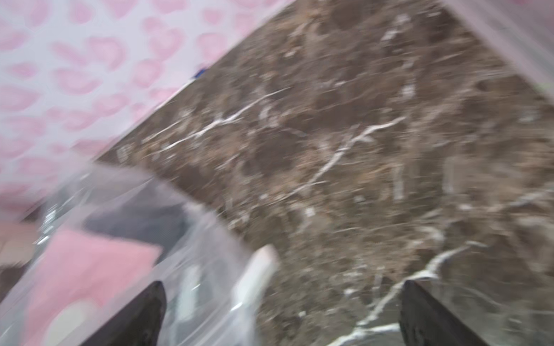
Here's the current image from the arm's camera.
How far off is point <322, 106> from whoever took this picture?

Roughly 36 centimeters from the viewpoint.

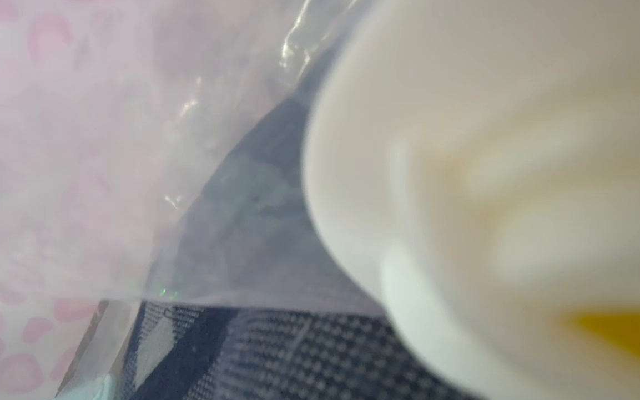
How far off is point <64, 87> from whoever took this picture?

Roughly 45 centimeters from the viewpoint.

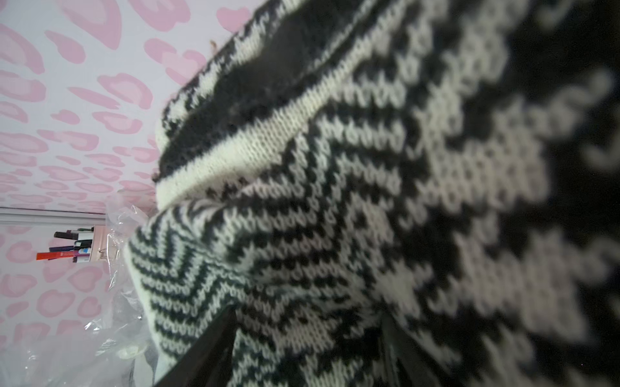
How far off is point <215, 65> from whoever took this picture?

Roughly 11 centimeters from the viewpoint.

